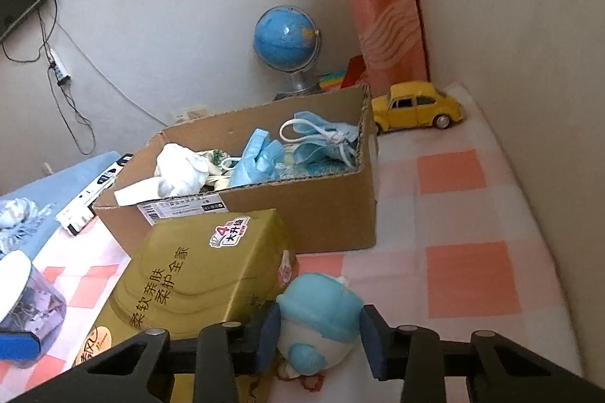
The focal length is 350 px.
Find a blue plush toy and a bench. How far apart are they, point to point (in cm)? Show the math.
Blue plush toy: at (322, 331), depth ≈ 16.0 cm
Bench: at (455, 236), depth ≈ 22.4 cm
Gap across the image ≈ 10.0 cm
Depth gap = 22.4 − 16.0 = 6.4 cm
Total distance = √(gap across the image² + depth gap²) = √(10.0² + 6.4²) = 11.9 cm
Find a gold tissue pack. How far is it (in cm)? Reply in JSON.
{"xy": [200, 279], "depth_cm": 16.9}
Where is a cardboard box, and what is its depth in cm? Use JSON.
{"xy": [333, 212], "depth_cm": 21.5}
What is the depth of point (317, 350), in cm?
16.0
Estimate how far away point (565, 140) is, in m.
0.159
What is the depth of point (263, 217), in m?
0.196
